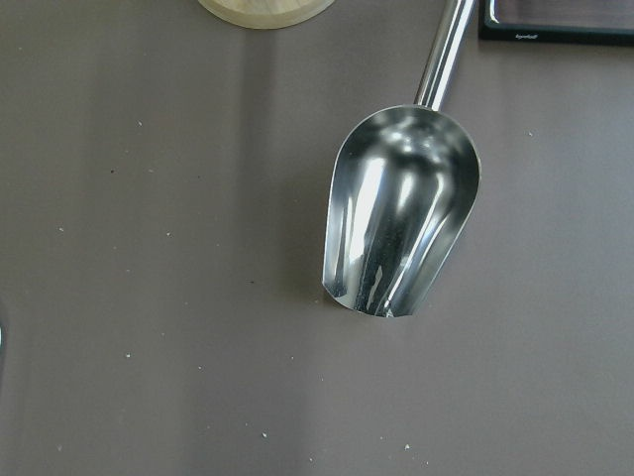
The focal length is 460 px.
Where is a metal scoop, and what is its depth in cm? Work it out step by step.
Position in the image: (406, 178)
Edge pixels: (350, 134), (479, 177)
Apparent size = √((479 − 350)² + (177 − 134)²) = 136 px
Physical size ≈ 9.0 cm
Distance from the camera = focal length × physical size / apparent size = 460 × 9.0 / 136 = 30.4 cm
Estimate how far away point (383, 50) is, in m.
0.357
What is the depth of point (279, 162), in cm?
35.3
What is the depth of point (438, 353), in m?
0.330
